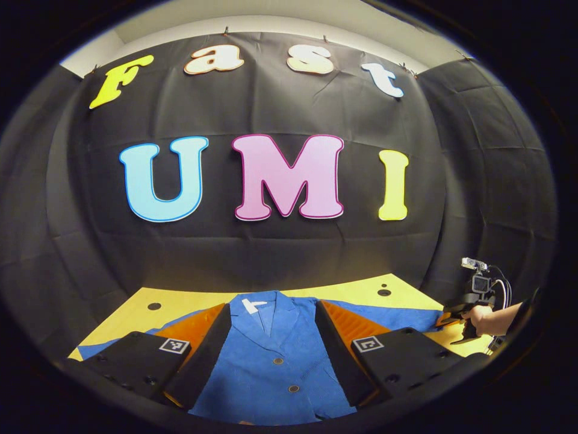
Is the spot at pixel <179, 280> more remote from the camera than the jacket at <271, 361>?
Yep.
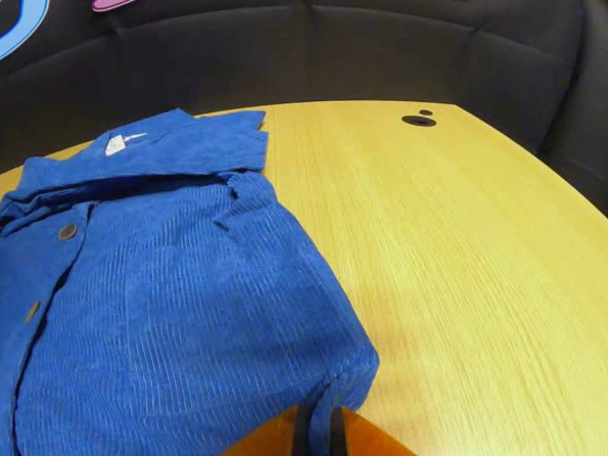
Is the desk at <527, 294> more remote from the camera than the spot at pixel <180, 178>?
Nope.
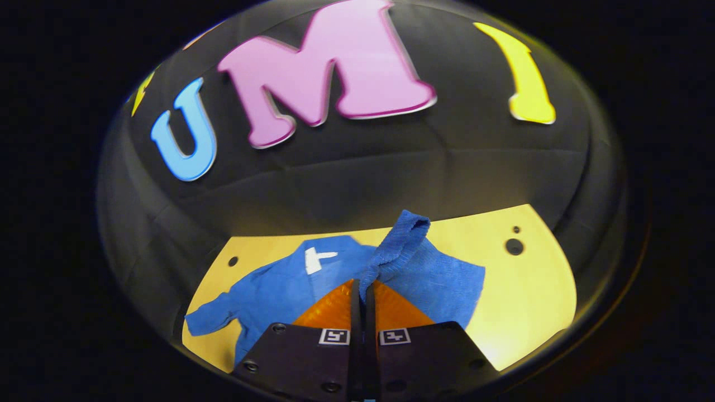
Is the spot at pixel <475, 194> more remote from the camera than the small white tag at <314, 258>?
Nope.
